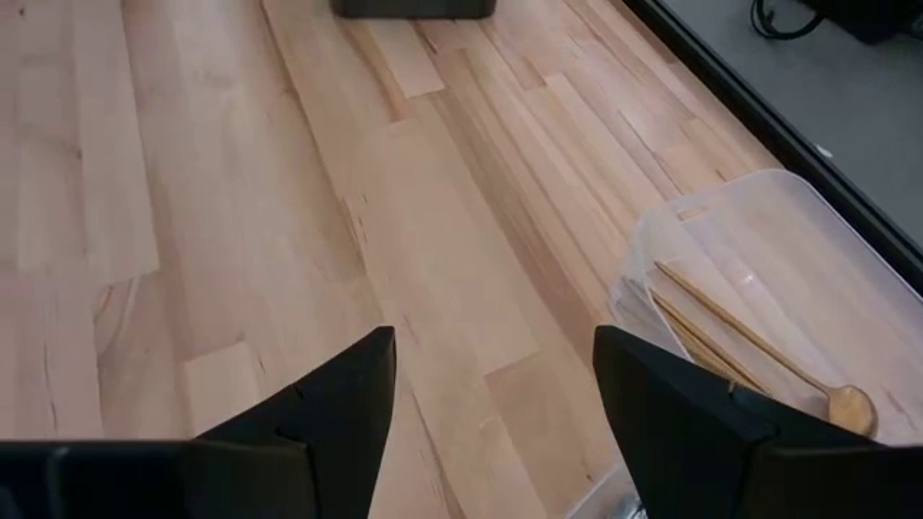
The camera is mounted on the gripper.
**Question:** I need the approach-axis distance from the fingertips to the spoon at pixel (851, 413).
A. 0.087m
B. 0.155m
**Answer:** B

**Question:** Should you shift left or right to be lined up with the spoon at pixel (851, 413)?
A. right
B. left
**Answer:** A

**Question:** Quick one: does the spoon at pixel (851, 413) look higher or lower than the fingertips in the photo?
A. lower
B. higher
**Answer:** A

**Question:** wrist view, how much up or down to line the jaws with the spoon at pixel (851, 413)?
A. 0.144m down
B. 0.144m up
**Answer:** A

